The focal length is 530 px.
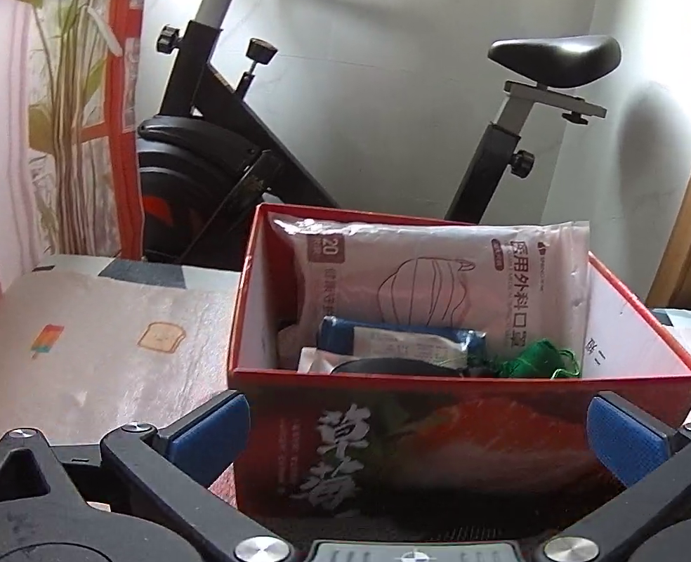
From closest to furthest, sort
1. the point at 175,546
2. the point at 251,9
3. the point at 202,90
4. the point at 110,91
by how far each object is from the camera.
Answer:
the point at 175,546, the point at 110,91, the point at 202,90, the point at 251,9

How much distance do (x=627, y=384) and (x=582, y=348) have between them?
0.517 feet

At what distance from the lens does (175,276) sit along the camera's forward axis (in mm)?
578

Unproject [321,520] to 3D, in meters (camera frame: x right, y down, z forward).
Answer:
(-0.018, 0.148, 0.303)

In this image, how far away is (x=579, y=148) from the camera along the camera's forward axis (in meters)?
1.082

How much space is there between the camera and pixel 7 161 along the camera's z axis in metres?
0.457

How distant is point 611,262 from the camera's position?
917 millimetres

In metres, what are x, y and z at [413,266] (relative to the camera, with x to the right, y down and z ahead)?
(0.055, -0.012, 0.424)

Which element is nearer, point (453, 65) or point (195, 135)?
point (195, 135)

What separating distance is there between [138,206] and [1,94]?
0.432m

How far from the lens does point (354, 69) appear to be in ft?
3.655

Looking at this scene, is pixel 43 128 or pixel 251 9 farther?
pixel 251 9

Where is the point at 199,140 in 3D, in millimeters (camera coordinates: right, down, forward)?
(-267, -248, 896)

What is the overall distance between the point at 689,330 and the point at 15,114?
0.863 meters

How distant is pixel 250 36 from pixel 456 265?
2.966 ft

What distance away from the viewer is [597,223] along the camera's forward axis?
97.9 centimetres

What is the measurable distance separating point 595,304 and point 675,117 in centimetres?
52.9

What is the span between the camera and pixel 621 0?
0.896 metres

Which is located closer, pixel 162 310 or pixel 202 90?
pixel 162 310

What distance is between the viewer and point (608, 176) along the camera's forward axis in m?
0.947

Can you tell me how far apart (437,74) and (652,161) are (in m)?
0.531

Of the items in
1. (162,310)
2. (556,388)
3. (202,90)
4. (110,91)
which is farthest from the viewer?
(202,90)

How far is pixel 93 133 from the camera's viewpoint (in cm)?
63.7
